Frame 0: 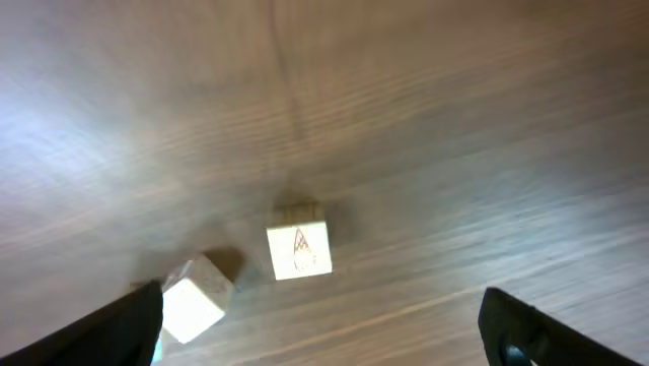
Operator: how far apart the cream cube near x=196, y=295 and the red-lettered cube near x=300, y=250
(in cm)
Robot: Approx. 6 cm
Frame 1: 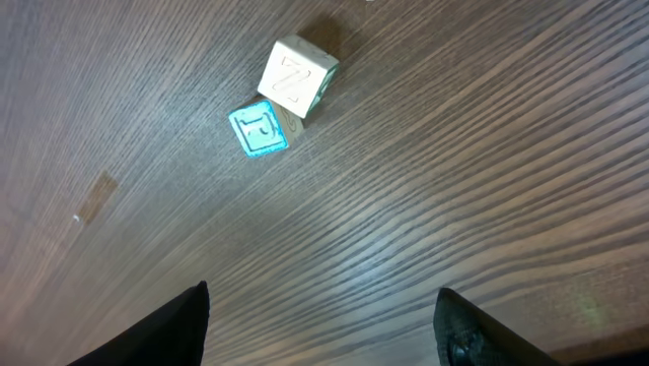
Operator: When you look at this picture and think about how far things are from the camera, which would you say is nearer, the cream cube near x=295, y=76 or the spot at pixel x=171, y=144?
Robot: The cream cube near x=295, y=76
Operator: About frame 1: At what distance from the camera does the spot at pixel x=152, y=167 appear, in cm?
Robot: Approx. 27 cm
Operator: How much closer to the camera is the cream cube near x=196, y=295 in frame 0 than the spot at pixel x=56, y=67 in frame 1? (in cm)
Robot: 7 cm
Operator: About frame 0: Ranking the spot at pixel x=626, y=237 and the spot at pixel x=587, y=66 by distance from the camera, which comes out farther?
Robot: The spot at pixel x=626, y=237
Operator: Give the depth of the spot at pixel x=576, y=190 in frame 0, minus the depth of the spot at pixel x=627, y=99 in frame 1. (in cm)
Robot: 4 cm
